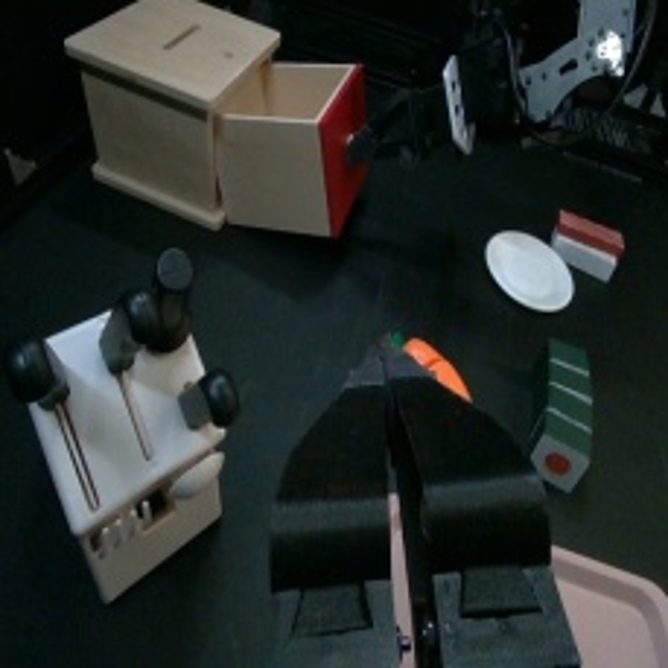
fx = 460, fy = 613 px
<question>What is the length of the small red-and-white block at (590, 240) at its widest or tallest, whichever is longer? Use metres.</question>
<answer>0.069</answer>
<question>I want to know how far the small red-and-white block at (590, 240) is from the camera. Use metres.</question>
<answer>0.479</answer>
